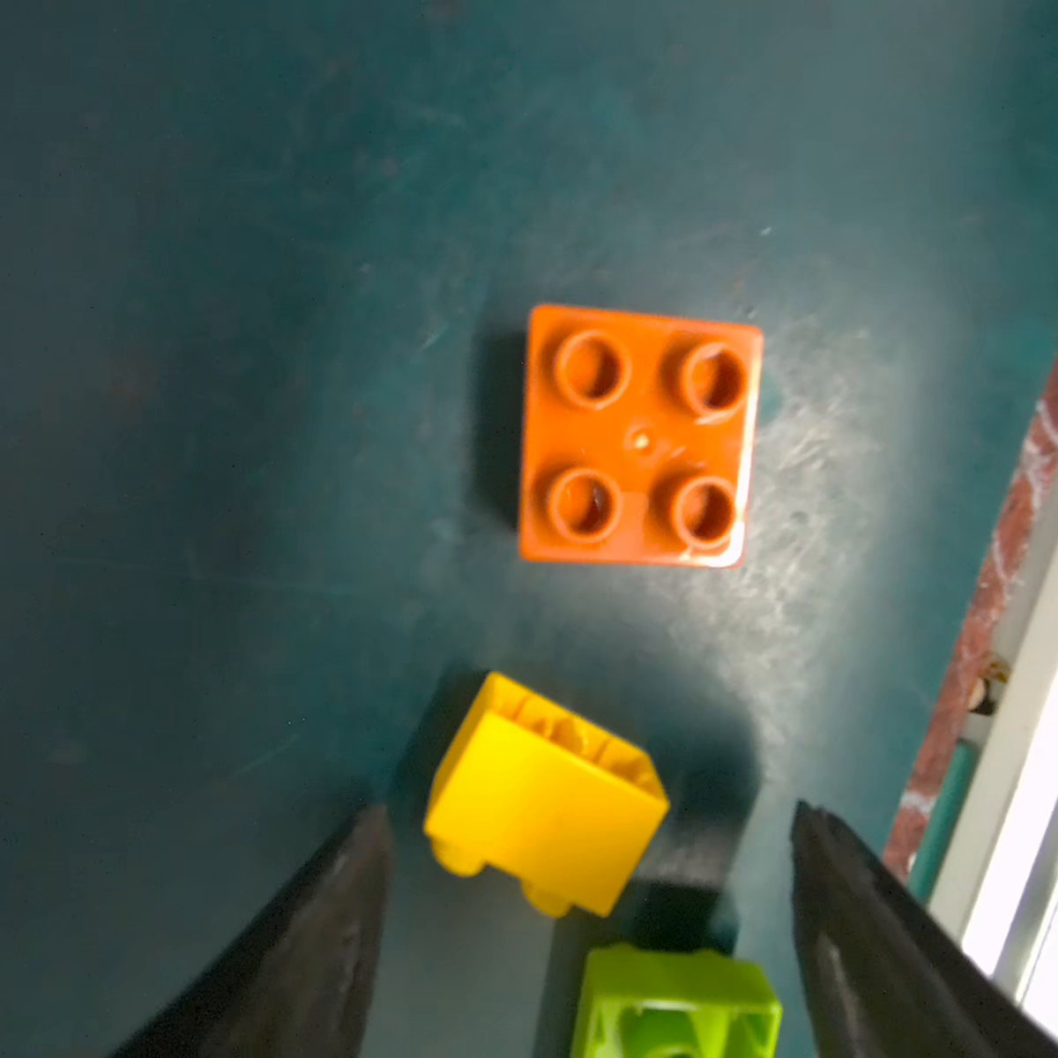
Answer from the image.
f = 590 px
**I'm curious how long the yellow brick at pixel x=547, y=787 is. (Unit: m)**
0.033 m.

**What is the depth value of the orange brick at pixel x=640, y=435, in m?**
0.080 m.

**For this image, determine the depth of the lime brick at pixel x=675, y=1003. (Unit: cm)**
9.7 cm.

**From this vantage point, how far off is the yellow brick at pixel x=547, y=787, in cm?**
8.7 cm.

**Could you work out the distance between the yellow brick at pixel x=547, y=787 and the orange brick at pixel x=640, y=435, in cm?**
5.0 cm.

